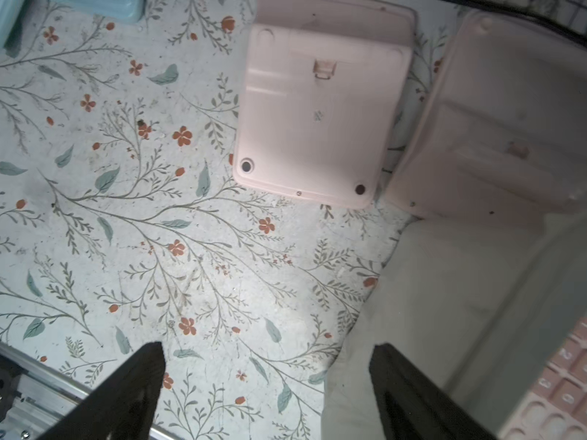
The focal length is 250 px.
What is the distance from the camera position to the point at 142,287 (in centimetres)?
22.9

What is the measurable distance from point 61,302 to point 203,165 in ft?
0.663

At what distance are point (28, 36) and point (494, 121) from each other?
0.393m

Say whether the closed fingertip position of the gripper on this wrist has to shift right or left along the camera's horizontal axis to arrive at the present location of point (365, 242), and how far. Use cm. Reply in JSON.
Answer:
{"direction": "right", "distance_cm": 7.1}

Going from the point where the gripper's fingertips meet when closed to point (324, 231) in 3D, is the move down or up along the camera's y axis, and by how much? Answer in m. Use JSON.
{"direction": "up", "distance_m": 0.040}

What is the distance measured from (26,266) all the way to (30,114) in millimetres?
140

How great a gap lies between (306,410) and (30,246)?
1.034 feet

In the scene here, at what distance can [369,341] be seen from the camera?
0.192 metres

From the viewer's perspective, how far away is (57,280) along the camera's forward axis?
0.228m

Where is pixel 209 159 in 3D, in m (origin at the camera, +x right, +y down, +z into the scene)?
(-0.076, -0.051, 0.213)

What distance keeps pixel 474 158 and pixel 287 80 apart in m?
0.143

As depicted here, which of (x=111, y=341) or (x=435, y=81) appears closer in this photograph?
(x=435, y=81)

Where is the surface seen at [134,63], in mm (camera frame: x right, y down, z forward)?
(-140, -128, 200)

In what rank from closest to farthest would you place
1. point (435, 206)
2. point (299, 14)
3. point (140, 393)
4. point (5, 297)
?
1. point (140, 393)
2. point (299, 14)
3. point (435, 206)
4. point (5, 297)

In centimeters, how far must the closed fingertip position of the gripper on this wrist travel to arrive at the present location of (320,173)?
14.1

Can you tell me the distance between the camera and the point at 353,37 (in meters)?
0.173

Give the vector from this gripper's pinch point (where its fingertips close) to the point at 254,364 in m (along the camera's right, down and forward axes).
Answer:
(-0.030, 0.082, 0.145)

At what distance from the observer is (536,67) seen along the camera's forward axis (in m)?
0.196

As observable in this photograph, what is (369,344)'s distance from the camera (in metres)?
0.191

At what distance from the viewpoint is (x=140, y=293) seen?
0.230 m

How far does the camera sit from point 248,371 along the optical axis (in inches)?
9.50

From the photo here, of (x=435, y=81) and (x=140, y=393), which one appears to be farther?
(x=435, y=81)

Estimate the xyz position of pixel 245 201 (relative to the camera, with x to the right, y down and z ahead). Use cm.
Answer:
(-4.4, -1.6, 21.8)

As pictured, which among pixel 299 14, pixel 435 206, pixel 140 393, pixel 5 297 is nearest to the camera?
pixel 140 393

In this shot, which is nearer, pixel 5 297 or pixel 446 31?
pixel 446 31

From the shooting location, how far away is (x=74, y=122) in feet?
0.678

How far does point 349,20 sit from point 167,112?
0.162 m
